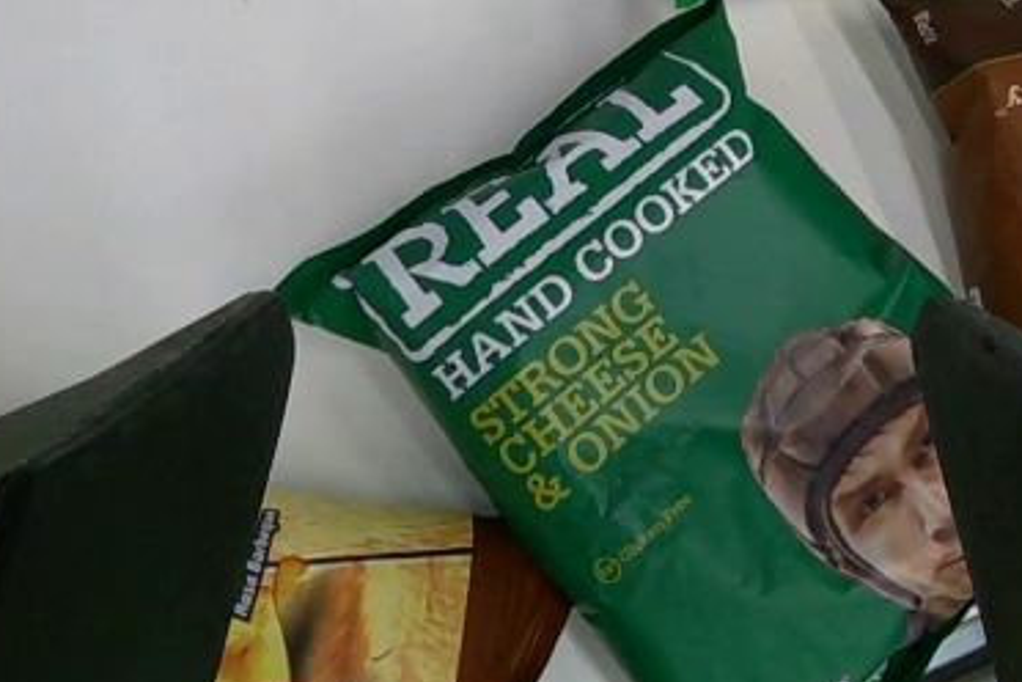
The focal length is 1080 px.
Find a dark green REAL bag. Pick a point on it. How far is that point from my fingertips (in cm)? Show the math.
Where the fingertips would meet: pixel (611, 322), depth ~ 14.9 cm
Dark green REAL bag: pixel (649, 323), depth ~ 33.5 cm
Forward = object depth - fingertip depth = 33.5 - 14.9 = 18.6 cm
Right of the fingertips ~ 1.0 cm
Down from the fingertips ~ 2.4 cm
Straight-line distance = sqrt(forward**2 + right**2 + down**2) = sqrt(18.6**2 + 1.0**2 + 2.4**2) = 18.8 cm
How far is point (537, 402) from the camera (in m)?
0.325
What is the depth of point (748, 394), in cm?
33.7
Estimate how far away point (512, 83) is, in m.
0.425
